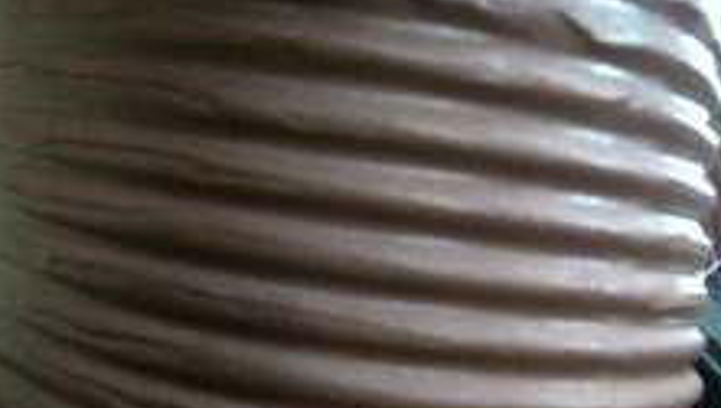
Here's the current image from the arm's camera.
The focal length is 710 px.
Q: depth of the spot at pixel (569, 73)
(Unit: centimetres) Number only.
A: 5.2
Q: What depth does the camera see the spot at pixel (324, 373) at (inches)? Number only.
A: 1.8
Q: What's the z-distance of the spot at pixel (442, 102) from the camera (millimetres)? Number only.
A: 48
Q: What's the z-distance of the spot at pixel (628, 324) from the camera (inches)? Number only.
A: 2.2
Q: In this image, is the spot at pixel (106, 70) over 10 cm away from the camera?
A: nope
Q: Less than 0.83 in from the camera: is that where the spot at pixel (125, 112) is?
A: nope
